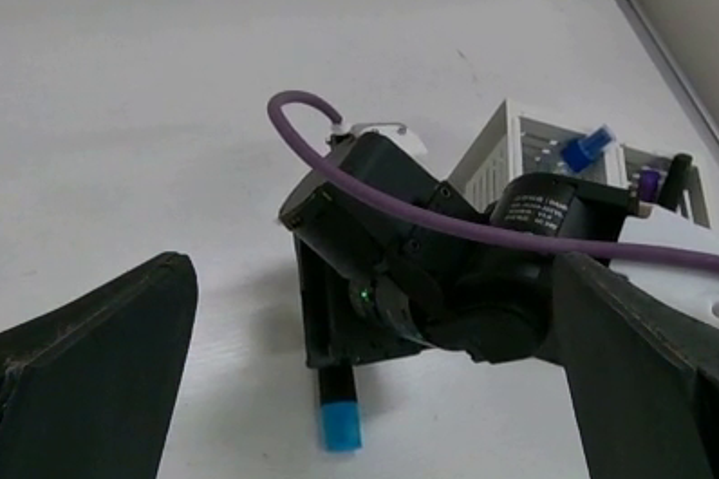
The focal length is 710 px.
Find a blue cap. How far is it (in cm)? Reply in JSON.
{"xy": [340, 414], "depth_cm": 50.3}
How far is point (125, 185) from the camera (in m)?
0.555
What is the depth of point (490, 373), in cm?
57.7
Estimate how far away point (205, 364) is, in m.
0.507
